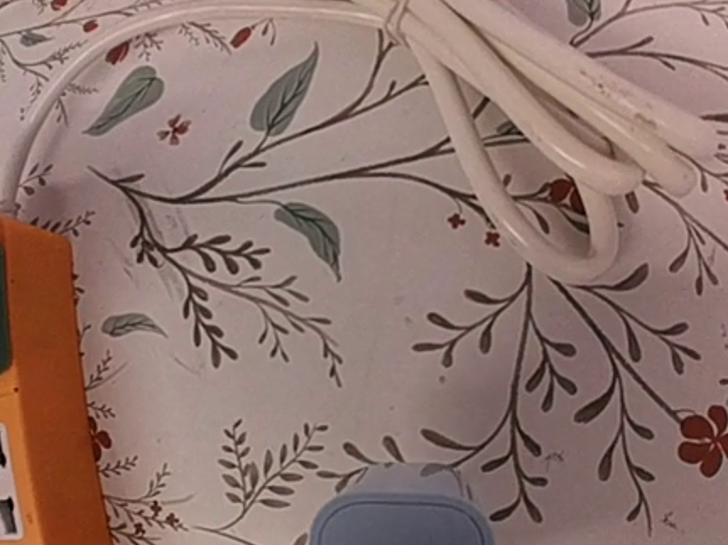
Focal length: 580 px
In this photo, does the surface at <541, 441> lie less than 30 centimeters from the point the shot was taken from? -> Yes
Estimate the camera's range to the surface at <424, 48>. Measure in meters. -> 0.138 meters
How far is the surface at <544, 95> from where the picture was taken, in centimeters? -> 11.6 centimeters
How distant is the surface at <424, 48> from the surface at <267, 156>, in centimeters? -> 5.7 centimeters
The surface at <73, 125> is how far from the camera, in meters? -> 0.189 meters
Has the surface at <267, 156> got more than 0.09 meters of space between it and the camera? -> Yes
